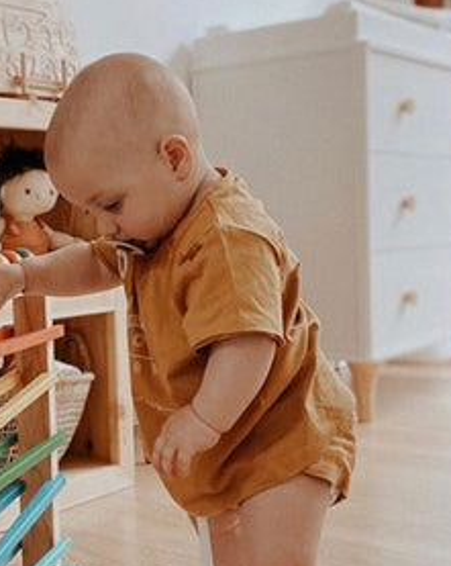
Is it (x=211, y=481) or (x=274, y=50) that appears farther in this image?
(x=274, y=50)

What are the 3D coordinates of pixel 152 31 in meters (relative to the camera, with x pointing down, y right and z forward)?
(-0.54, -0.16, 2.21)

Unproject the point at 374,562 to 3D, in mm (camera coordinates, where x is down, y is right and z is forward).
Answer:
(355, 188, 1323)

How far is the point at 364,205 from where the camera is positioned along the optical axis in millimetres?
2161

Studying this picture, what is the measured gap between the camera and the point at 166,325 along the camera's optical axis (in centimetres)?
92

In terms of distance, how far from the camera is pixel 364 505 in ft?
5.17

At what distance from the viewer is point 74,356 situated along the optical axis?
173cm

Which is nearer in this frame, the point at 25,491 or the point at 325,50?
the point at 25,491

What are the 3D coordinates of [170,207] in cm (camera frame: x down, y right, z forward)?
(-7, -5, 89)

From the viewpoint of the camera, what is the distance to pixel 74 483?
5.20 ft

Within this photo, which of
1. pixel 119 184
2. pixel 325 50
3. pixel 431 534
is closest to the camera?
pixel 119 184

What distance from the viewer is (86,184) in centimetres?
86

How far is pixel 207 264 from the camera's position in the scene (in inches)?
33.5

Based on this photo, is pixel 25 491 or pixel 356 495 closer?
pixel 25 491

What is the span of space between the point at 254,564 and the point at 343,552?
50 cm

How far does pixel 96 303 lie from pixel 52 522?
465 millimetres

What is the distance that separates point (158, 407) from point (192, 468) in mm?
96

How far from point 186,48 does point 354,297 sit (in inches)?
26.7

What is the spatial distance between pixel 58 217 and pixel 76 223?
5 centimetres

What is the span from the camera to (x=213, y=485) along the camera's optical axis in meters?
0.91

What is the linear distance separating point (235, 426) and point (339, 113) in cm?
138

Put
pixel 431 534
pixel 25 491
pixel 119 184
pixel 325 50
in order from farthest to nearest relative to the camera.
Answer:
pixel 325 50
pixel 431 534
pixel 25 491
pixel 119 184

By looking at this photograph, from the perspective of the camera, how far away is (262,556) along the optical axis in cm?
88
